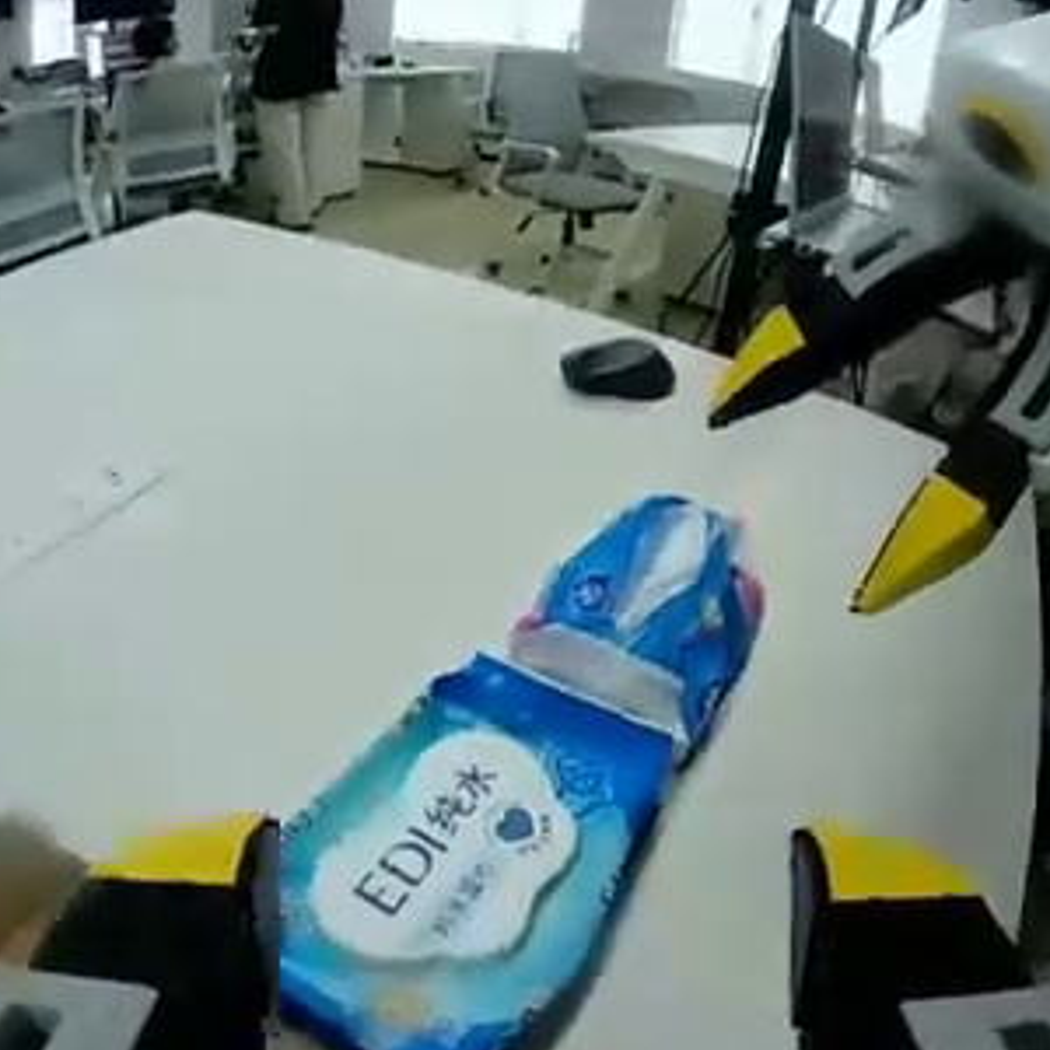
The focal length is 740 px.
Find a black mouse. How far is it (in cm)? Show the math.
Pixel: (617, 369)
Edge pixels: (561, 369), (673, 369)
Span in pixels = 673 - 561 = 112 px
Real span ≈ 9.8 cm
Depth = focal length · real span / span in pixels = 740 · 9.8 / 112 = 64.8 cm
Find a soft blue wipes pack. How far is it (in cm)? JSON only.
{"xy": [463, 866], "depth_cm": 23.7}
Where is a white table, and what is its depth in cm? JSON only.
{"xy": [85, 453], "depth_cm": 47.2}
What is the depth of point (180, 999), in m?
0.060
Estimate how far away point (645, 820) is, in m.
0.277
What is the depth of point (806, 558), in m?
0.462
